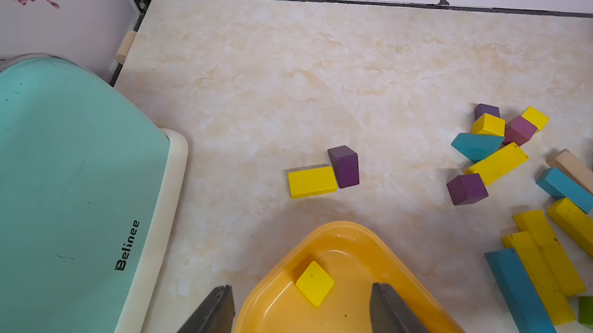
* **tool tip to the purple cube at <468, 190>:** 30.2 centimetres
* **fingertip-to-yellow building block at <520, 240> lateral offset:** right by 26.7 centimetres
* **TCP advance needed to reach the yellow building block at <520, 240>:** 16.8 centimetres
